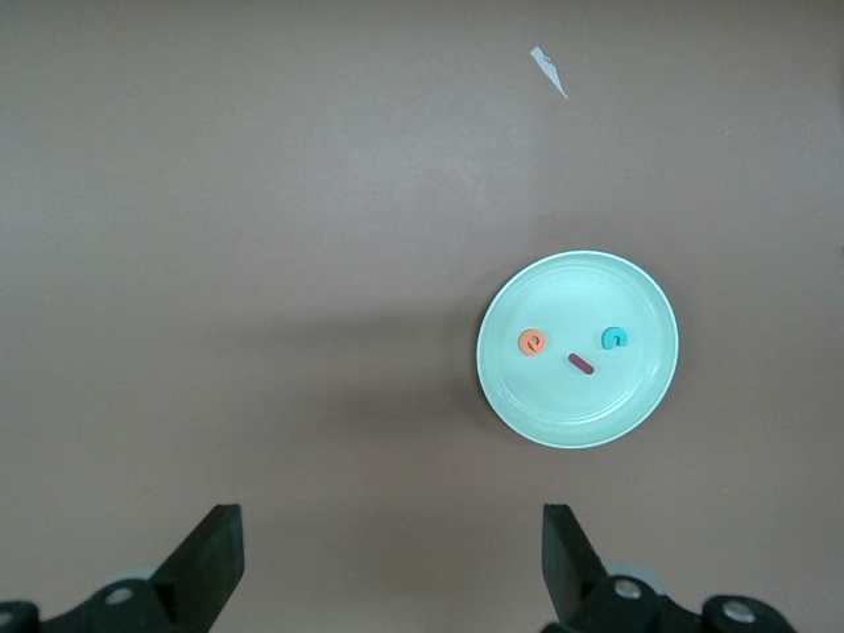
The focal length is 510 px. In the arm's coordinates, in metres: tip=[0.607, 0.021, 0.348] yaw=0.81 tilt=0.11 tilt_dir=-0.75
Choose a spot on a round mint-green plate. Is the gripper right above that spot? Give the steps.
Round mint-green plate: at (599, 375)
Where the gripper would land: (414, 313)
Offset right in the picture: about 0.185 m
Offset up in the picture: about -0.067 m
Picture right, in the arm's axes = (cos(yaw), sin(yaw)) = (cos(0.81), sin(0.81)) = (0.689, 0.724)
Picture up, in the arm's axes = (-sin(yaw), cos(yaw)) = (-0.724, 0.689)
Move = offset right * picture right + offset up * picture up = 0.185 * (0.689, 0.724) + (-0.067) * (-0.724, 0.689) = (0.176, 0.088) m
New position = tip + move = (0.607, 0.021) + (0.176, 0.088) = (0.783, 0.109) m
Distance to move = sqrt(0.176^2 + 0.088^2) = 0.197 m
Lined up (within 0.02 m)? 0.197 >= 0.02, so no
